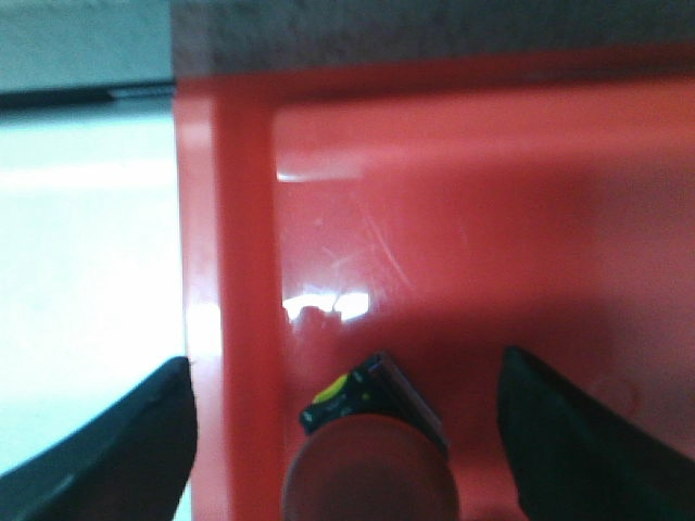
If you measured straight from the spot at pixel (631, 306) to the spot at pixel (610, 421) with a ruler, what would you get? Measure in millimeters. A rough figure will do. Number only.
112
What's the range from the camera to the spot at pixel (104, 242)? Measure in millimeters. A rough figure will do. Number only.
199
Which is farther from the spot the photo was taken from, the spot at pixel (610, 421) or the spot at pixel (631, 306)?
spot at pixel (631, 306)
closest to cam between the spot at pixel (129, 456) and the spot at pixel (99, 271)?
spot at pixel (129, 456)
